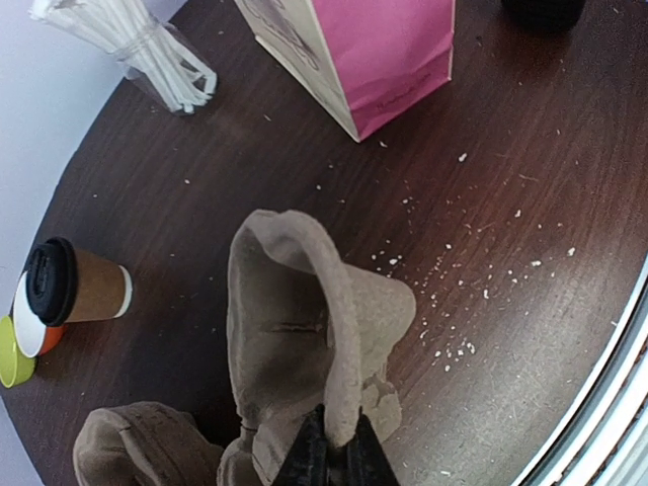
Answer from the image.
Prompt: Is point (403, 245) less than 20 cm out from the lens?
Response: no

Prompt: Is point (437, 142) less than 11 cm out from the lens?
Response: no

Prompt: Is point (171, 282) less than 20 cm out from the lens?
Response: no

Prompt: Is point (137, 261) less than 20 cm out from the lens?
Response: no

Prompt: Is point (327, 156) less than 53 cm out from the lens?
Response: yes

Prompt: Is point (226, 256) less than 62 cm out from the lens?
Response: yes

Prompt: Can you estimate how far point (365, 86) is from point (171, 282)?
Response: 25.6 cm

